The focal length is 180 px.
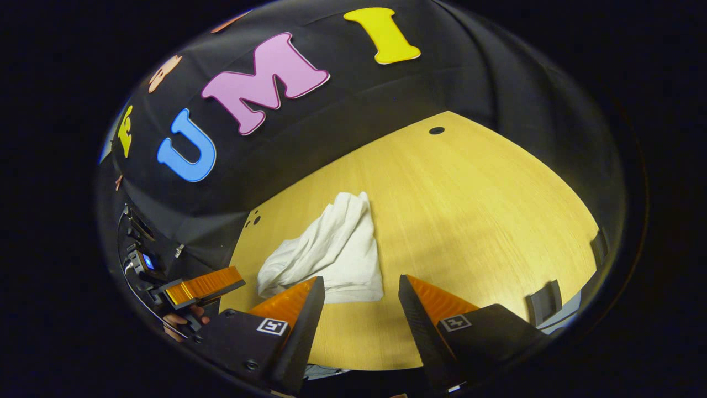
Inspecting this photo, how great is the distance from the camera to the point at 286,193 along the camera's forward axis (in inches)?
33.17

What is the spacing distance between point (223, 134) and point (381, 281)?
2.378 feet

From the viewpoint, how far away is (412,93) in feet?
1.67

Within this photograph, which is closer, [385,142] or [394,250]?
[394,250]

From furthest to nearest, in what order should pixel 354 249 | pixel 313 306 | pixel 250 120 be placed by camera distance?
1. pixel 250 120
2. pixel 354 249
3. pixel 313 306

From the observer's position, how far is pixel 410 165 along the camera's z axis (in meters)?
0.48

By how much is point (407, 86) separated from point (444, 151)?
12.44 inches

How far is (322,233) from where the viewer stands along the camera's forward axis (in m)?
0.33

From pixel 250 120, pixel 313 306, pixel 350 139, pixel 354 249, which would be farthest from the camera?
pixel 350 139

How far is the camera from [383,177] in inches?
20.08

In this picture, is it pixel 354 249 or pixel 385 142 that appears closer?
pixel 354 249

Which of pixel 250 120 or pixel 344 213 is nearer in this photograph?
pixel 344 213

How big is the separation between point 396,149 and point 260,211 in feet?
2.56

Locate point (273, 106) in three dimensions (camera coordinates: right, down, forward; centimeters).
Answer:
(-26.7, -36.3, 45.8)

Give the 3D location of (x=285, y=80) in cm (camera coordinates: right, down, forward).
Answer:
(-21.4, -43.0, 39.0)

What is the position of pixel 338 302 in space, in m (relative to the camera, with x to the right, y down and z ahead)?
(-0.030, 0.217, 0.292)

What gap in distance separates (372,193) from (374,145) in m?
0.32

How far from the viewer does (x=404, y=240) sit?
0.33 m

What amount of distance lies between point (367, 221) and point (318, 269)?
0.15 meters

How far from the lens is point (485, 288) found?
0.18 meters

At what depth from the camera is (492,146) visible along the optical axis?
343 mm

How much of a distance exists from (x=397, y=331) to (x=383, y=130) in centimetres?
71.2

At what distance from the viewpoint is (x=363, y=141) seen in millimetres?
679
